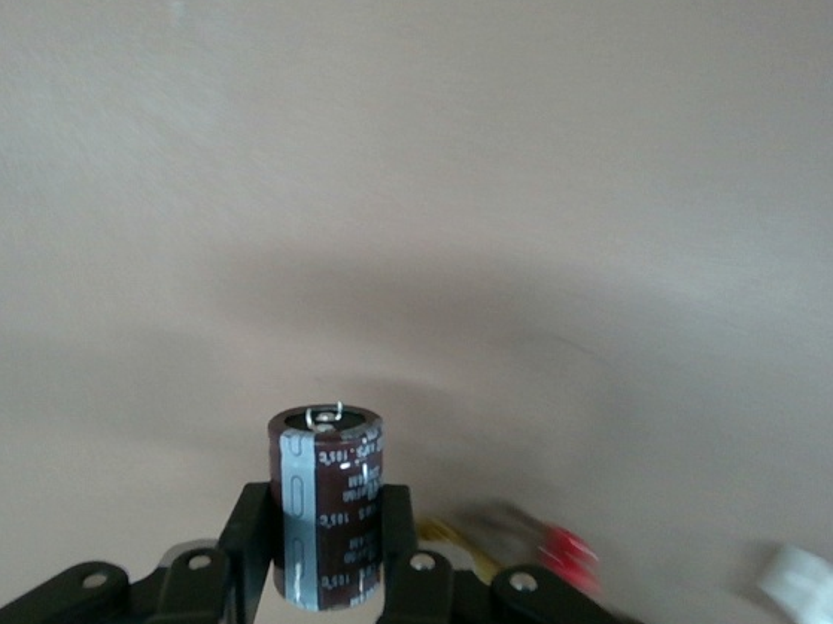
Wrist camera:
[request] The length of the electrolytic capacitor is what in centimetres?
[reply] close to 5 centimeters
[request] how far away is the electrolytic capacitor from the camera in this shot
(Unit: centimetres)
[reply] It's about 14 centimeters away.
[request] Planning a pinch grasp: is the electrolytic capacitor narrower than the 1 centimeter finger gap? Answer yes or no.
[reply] no
